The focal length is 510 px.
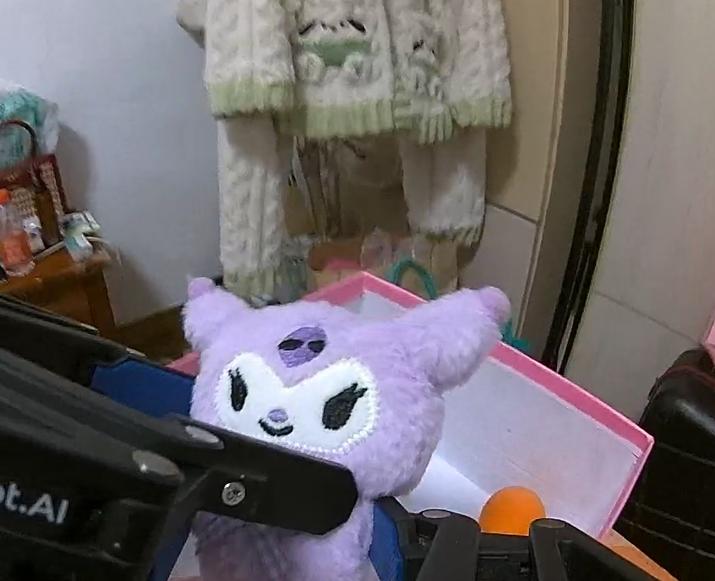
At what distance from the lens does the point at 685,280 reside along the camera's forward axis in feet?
2.48

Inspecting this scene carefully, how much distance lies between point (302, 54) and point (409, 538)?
0.75 m

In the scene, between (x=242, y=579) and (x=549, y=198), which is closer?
(x=242, y=579)

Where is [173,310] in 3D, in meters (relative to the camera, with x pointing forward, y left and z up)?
(1.507, 0.551, -0.054)

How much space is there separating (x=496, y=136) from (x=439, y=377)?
1010 millimetres

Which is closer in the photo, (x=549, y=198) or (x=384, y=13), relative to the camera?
(x=384, y=13)

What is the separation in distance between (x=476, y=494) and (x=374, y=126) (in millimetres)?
628

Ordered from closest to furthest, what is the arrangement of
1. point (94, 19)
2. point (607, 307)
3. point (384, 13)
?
point (384, 13) → point (607, 307) → point (94, 19)

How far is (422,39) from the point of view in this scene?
83.2 centimetres

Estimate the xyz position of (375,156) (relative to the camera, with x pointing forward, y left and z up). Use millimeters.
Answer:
(1239, -50, 323)

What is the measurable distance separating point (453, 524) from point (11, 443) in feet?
0.27

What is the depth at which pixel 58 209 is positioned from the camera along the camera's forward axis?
39.60 inches

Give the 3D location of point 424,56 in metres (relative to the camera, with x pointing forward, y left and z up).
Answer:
(0.845, -0.129, 0.410)

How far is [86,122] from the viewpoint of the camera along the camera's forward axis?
111.7 centimetres

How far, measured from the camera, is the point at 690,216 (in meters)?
0.72

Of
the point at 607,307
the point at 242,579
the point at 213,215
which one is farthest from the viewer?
the point at 213,215

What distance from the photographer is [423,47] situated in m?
0.84

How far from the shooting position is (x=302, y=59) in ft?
2.40

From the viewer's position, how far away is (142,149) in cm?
124.7

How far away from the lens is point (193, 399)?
155 mm

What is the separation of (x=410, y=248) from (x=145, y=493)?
98.8 cm

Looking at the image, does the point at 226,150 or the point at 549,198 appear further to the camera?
the point at 549,198

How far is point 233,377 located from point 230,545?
1.98 inches
